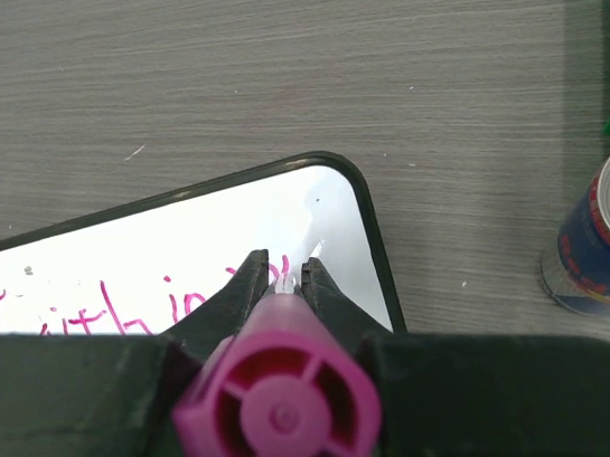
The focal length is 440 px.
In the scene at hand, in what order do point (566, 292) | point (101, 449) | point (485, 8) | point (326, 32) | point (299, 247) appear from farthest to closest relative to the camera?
point (326, 32) > point (485, 8) > point (566, 292) > point (299, 247) > point (101, 449)

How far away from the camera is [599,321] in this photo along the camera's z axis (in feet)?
0.834

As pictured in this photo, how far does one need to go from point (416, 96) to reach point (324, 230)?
0.192 metres

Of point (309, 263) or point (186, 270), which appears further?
point (186, 270)

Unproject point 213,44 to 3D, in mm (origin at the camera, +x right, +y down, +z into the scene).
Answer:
(-89, -178, 413)

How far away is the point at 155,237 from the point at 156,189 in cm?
19.8

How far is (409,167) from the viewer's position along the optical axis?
1.035 feet

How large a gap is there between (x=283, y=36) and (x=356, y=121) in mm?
117

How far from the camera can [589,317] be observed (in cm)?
25.6

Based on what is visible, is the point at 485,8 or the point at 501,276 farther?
the point at 485,8

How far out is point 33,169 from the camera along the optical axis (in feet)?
1.468

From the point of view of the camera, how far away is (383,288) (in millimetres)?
188

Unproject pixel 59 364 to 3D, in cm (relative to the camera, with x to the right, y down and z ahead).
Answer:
(-1.9, 1.0, 3.3)

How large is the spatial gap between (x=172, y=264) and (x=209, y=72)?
261 millimetres

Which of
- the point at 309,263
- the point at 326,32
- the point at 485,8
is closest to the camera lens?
the point at 309,263

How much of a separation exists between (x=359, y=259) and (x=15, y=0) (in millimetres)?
636

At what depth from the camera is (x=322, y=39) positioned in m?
0.372

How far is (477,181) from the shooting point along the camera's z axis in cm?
29.7

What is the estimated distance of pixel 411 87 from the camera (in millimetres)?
333

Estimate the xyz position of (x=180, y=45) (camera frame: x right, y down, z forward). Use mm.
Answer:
(-124, -184, 427)

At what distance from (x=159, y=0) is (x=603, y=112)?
428mm

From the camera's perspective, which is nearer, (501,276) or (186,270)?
(186,270)

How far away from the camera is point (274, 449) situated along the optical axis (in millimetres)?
47
